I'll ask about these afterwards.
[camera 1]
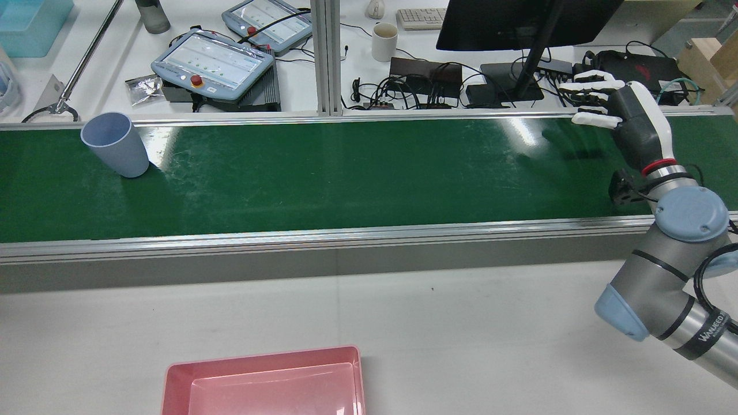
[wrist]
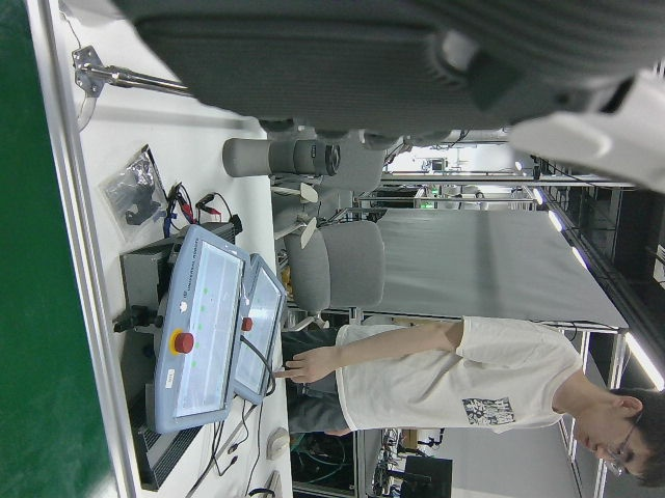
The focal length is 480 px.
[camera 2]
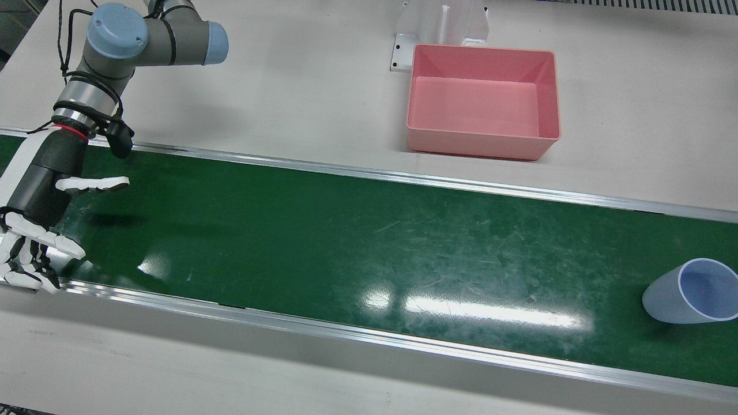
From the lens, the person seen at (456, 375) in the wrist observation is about 126 centimetres away.
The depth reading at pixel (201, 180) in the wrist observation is 91 centimetres.
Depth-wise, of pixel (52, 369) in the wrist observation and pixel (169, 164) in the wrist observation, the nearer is pixel (52, 369) in the wrist observation.
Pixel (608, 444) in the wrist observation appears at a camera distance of 110 centimetres.
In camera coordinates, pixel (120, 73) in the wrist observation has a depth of 64 centimetres.
